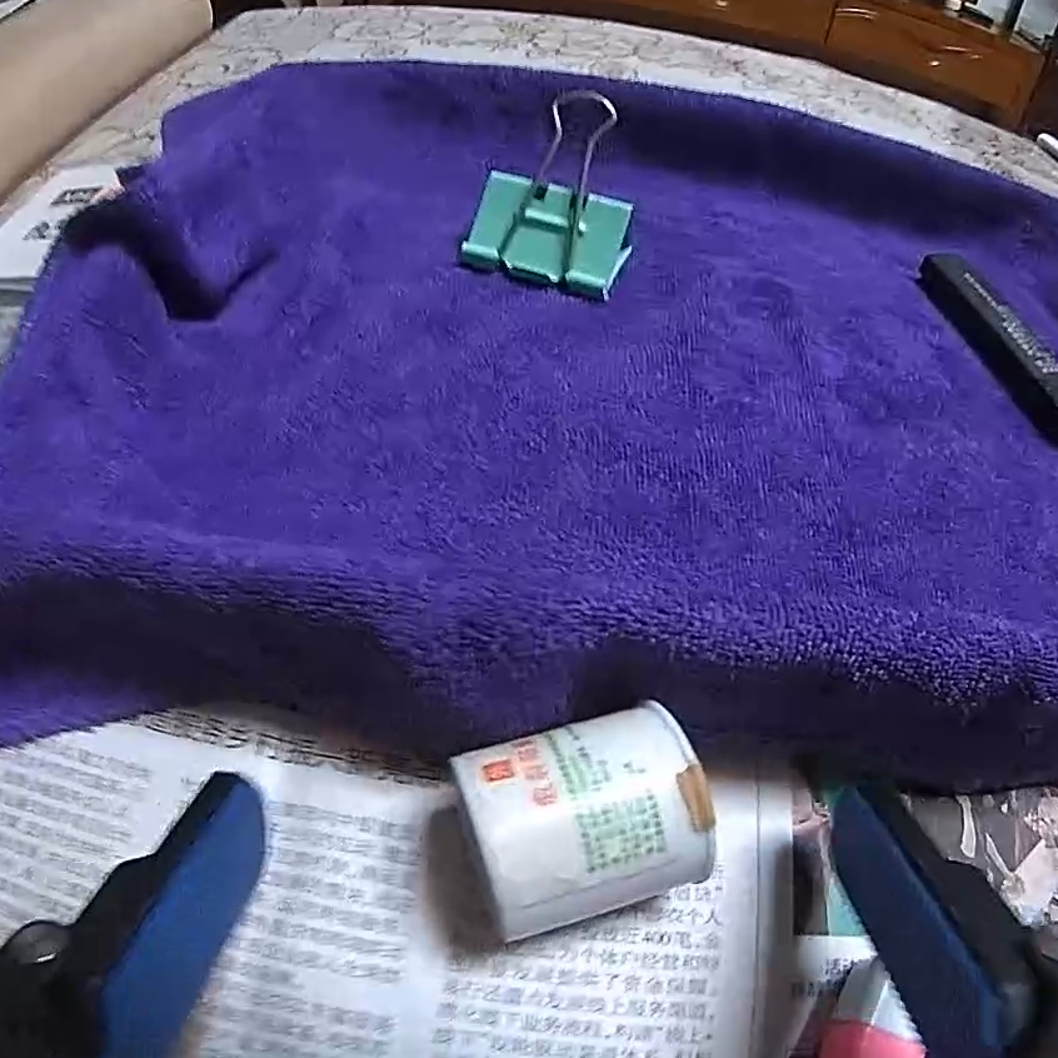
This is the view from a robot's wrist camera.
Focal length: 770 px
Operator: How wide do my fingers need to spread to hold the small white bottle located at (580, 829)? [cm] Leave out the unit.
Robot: 3.2
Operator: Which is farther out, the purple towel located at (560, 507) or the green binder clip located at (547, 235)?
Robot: green binder clip
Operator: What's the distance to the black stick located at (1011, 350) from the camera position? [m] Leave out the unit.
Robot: 0.195
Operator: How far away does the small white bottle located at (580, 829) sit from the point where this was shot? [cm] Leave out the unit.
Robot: 9.5
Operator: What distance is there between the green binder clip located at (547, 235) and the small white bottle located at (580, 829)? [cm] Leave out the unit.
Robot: 15.6
